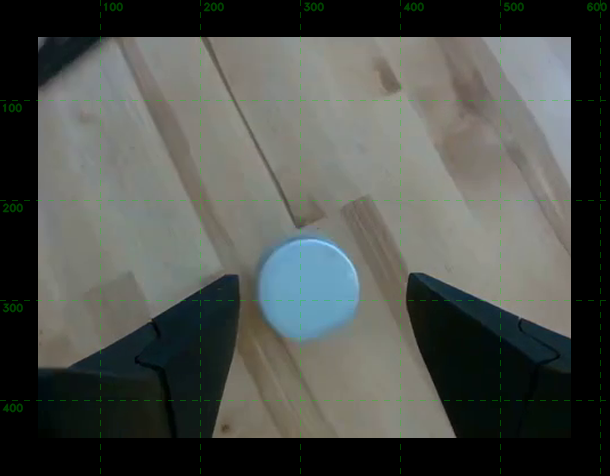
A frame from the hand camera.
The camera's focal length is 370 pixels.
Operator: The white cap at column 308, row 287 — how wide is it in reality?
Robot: about 2.7 cm
